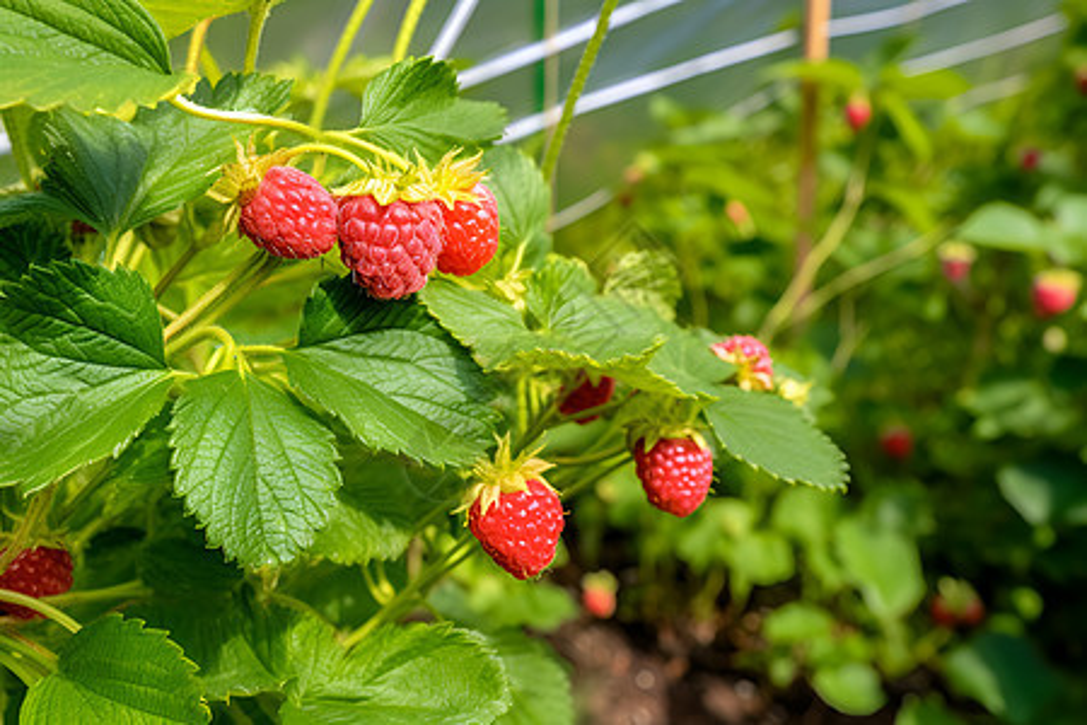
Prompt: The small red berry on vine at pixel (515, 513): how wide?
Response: About 2.0 cm.

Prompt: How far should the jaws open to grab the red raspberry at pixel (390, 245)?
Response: About 2.1 cm.

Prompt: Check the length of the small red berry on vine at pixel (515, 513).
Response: About 2.9 cm.

